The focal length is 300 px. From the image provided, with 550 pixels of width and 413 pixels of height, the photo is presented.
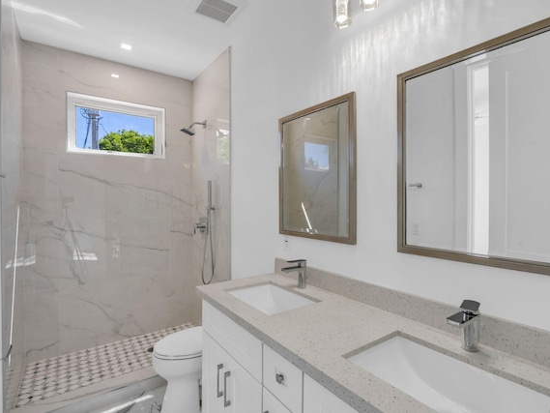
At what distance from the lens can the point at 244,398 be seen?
118cm

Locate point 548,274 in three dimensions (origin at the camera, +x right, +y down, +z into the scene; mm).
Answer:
(780, 193, 825)

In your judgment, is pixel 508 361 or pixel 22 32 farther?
pixel 22 32

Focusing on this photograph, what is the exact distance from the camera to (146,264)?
296 cm

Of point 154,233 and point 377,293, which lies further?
point 154,233

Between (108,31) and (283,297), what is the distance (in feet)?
7.67

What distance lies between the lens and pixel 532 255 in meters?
0.86

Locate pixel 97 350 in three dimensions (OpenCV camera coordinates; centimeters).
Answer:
(-158, 128, 266)

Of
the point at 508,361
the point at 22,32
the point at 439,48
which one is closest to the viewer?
the point at 508,361

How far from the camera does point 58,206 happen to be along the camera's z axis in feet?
8.38

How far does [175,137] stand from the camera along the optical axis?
310cm

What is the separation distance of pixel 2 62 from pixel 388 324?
2214 mm

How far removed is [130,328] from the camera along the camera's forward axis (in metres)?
2.87

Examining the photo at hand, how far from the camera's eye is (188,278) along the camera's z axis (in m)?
3.19

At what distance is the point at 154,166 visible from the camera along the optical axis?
2.99 metres

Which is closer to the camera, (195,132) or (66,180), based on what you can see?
(66,180)

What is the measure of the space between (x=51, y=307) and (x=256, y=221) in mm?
1959

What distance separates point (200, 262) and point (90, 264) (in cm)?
96

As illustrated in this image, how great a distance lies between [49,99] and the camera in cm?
251

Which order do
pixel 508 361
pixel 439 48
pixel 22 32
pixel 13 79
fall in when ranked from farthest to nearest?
pixel 22 32
pixel 13 79
pixel 439 48
pixel 508 361

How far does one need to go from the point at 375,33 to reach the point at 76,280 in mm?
2946

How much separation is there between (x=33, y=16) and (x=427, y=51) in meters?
2.59

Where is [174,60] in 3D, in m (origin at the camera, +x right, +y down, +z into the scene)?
(-0.92, -1.34, 2.73)
